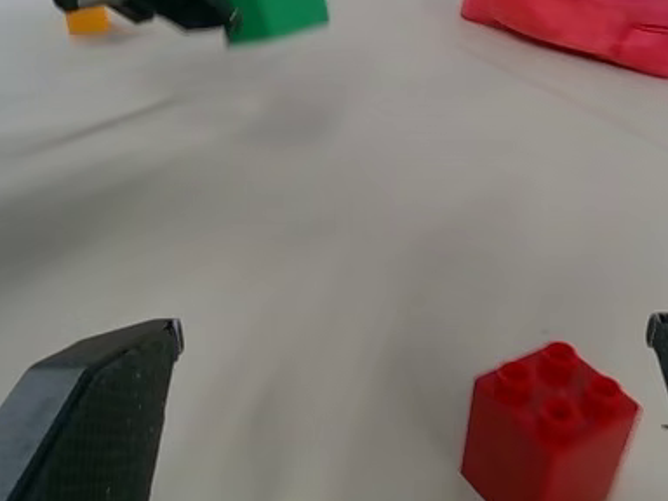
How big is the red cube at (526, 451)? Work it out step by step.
Actual size: about 4.6 cm
Endpoints: (480, 494), (608, 378)
Size in pixels = sqrt((608 - 480)^2 + (494 - 378)^2) = 173 px
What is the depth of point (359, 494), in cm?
18.8
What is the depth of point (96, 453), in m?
0.072
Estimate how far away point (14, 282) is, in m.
0.265
